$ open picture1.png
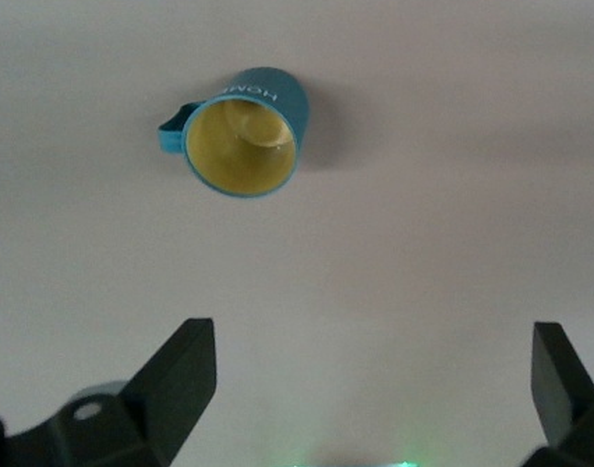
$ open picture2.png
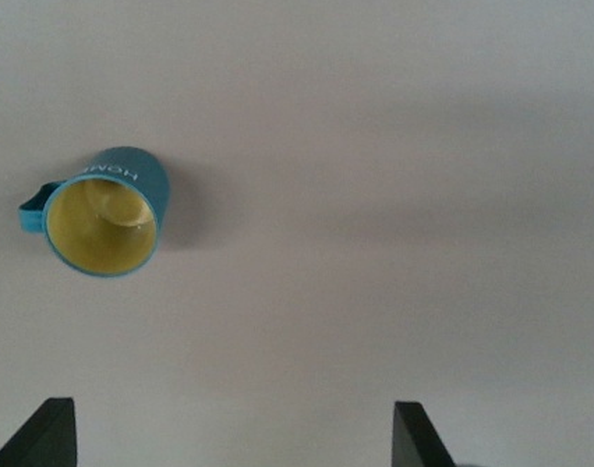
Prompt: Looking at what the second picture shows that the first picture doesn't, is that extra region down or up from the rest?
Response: up

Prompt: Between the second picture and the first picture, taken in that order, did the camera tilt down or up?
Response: down

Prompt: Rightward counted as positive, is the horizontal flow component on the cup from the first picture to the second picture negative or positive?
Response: negative

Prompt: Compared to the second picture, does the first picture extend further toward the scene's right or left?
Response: left

